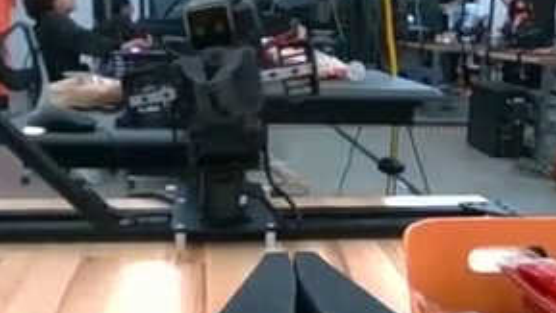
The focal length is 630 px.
> depth of the point at (445,271)
approx. 460 mm
> depth of the point at (108,256)
approx. 673 mm
> depth of the point at (354,25)
approx. 1443 mm
> depth of the point at (191,260)
approx. 671 mm
> depth of the point at (374,219)
approx. 794 mm
